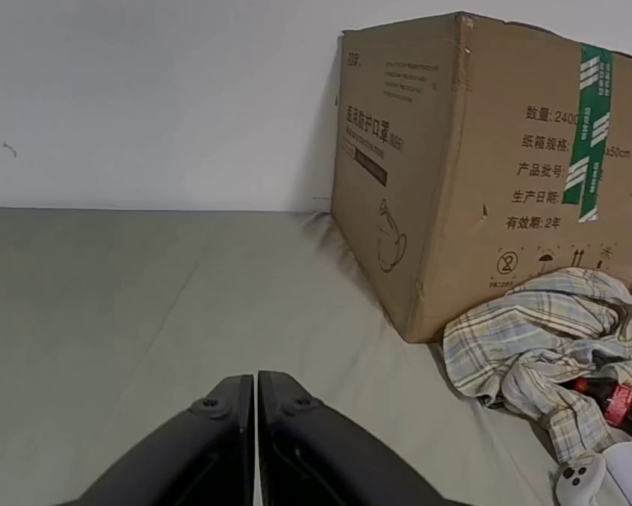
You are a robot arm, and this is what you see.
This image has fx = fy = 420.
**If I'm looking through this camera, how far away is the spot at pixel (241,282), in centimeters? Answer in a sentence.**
The spot at pixel (241,282) appears at a camera distance of 80.2cm.

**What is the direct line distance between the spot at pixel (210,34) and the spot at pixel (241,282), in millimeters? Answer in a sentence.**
The 3D distance between the spot at pixel (210,34) and the spot at pixel (241,282) comes to 636mm.

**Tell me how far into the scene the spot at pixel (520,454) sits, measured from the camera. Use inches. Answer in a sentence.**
In this image, the depth of the spot at pixel (520,454) is roughly 18.4in.

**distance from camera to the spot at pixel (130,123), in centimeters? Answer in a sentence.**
The spot at pixel (130,123) lies at roughly 100.4cm from the camera.

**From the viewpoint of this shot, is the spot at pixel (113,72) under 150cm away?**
yes

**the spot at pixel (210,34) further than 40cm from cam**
yes

